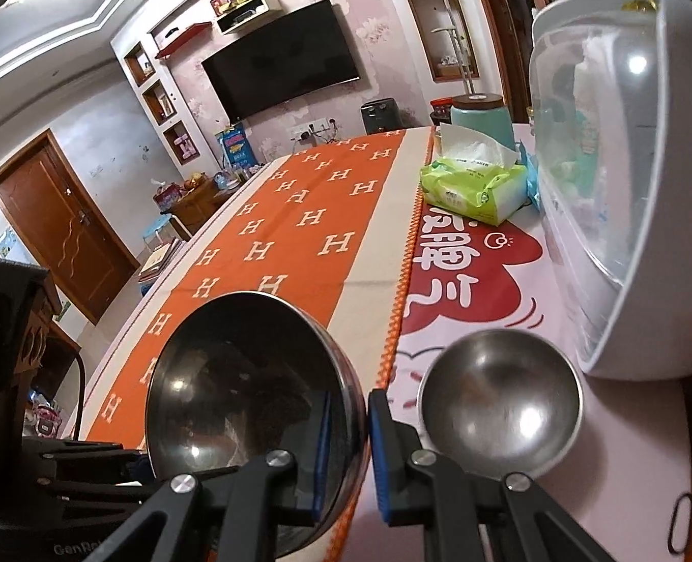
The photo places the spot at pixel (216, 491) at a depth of 0.06 m.
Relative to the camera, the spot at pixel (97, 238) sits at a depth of 2.66 m.
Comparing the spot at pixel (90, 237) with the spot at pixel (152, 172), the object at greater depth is the spot at pixel (152, 172).
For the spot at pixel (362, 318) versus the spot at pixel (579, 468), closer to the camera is the spot at pixel (579, 468).
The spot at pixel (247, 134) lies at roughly 2.27 m from the camera.
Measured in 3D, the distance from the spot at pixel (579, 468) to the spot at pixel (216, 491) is 0.23 m.
